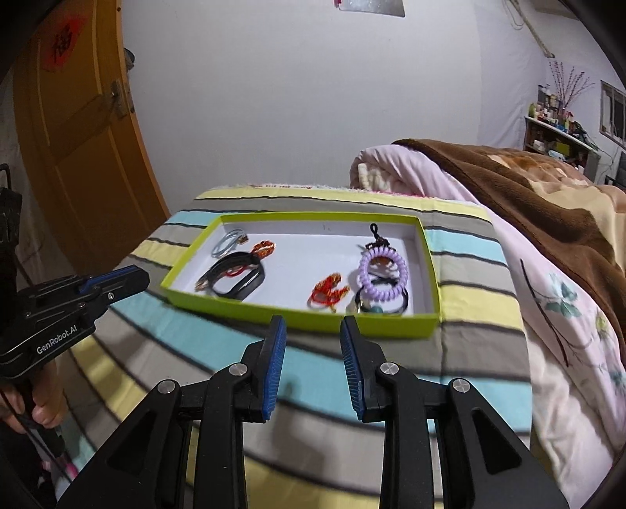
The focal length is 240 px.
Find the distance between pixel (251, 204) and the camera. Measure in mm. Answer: 421 millimetres
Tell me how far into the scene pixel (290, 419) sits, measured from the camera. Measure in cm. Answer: 15.4 centimetres
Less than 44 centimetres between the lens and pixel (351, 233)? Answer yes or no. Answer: Yes
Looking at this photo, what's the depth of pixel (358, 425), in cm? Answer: 14.4 centimetres
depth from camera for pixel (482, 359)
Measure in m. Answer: 0.156 metres
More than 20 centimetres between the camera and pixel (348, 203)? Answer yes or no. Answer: Yes
